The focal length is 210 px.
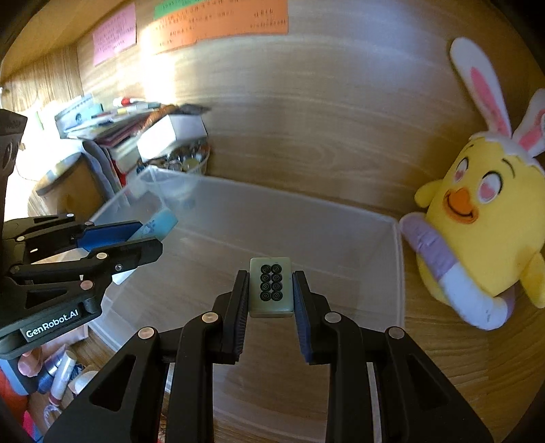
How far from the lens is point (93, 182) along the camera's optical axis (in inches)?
8.46

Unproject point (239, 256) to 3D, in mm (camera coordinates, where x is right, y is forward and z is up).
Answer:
(-30, 215, -31)

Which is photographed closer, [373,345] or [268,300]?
[373,345]

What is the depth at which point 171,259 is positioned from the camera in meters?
0.21

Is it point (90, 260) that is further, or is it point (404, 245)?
point (404, 245)

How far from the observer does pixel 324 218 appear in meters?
0.17

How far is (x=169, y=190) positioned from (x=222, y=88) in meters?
0.15

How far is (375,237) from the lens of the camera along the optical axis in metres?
0.16

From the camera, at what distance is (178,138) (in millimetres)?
218

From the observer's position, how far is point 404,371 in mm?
43

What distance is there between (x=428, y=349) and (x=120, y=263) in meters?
0.26

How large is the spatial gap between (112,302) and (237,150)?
0.25m

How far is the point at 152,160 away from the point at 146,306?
0.607 feet

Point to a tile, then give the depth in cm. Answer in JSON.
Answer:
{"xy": [271, 286], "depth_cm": 11.2}

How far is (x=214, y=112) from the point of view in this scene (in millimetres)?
251

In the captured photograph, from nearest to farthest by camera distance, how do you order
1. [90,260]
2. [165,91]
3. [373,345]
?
[373,345]
[90,260]
[165,91]

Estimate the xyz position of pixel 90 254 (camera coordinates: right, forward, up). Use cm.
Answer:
(-10.2, 8.8, -1.6)

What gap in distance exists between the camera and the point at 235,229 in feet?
0.70
